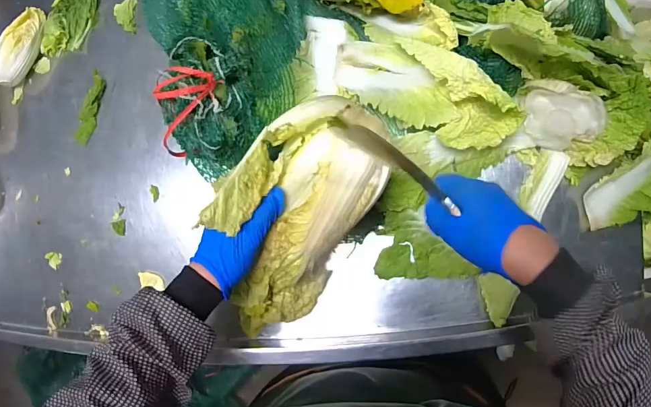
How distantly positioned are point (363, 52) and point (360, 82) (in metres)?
0.04

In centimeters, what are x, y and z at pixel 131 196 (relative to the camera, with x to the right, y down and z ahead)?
(-27.1, -1.0, 53.2)

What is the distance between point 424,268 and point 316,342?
16.3 centimetres

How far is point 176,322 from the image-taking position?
0.35m

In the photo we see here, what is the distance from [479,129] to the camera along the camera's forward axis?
0.43 metres

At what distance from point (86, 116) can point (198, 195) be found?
22.9 centimetres

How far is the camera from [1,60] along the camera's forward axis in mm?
524

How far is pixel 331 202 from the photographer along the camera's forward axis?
1.259ft

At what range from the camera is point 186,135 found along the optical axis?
1.535ft

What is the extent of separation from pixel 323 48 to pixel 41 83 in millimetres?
510

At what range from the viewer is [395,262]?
0.49 metres

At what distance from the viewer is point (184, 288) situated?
15.10 inches

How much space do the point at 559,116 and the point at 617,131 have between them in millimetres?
77

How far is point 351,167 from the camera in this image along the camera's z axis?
37.1 centimetres

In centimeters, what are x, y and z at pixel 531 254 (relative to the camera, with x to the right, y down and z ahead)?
(15.6, 3.9, 28.5)

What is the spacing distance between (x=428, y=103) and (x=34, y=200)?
61.8 cm

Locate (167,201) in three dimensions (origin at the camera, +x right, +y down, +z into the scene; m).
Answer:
(-0.211, -0.002, 0.526)

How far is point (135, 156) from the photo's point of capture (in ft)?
1.76
